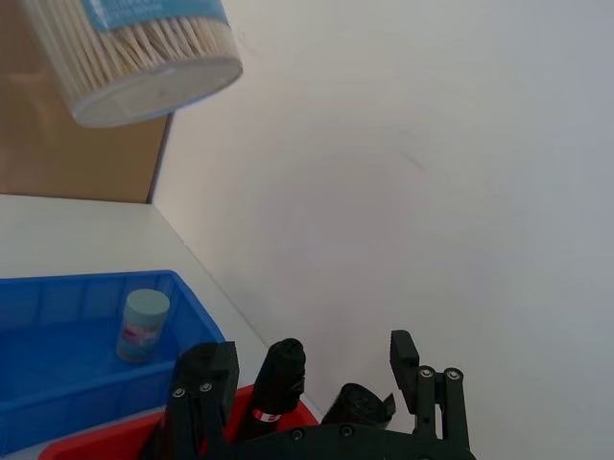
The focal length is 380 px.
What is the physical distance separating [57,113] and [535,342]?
2.556ft

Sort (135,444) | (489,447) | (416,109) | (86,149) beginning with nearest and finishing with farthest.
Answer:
(135,444) < (489,447) < (416,109) < (86,149)

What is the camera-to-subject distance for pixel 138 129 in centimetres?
75.6

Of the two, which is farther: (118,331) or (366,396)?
(118,331)

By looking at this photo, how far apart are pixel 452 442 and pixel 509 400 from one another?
292 millimetres

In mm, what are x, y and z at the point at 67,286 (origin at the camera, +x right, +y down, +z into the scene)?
(-282, 66, 445)

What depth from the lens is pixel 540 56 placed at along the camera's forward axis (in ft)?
1.086

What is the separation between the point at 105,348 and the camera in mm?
462

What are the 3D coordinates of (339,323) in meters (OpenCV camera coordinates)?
(0.044, 0.120, 0.488)

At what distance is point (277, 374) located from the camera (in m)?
0.337

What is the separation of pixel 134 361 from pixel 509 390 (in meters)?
0.413

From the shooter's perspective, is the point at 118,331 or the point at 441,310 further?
the point at 118,331

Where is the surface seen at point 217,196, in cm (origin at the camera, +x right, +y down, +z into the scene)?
(-15.8, -6.1, 67.9)

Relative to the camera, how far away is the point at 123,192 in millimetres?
805

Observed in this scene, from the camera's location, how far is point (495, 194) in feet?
1.174

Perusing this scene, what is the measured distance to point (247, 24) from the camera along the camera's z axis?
621 millimetres

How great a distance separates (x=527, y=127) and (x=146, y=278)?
1.567 ft

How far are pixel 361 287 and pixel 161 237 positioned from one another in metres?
0.455

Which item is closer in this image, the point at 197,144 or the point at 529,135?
the point at 529,135

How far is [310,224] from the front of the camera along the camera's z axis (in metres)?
0.524

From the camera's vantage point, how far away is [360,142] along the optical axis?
467mm

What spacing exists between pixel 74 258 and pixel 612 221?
2.215 ft

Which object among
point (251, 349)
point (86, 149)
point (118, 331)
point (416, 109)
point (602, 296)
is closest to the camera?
point (602, 296)
